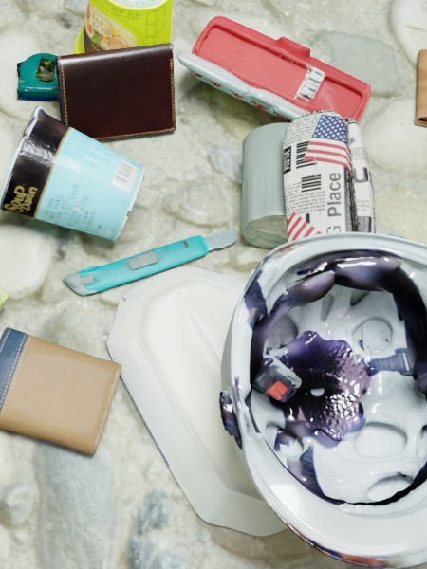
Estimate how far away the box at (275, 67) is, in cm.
93.9
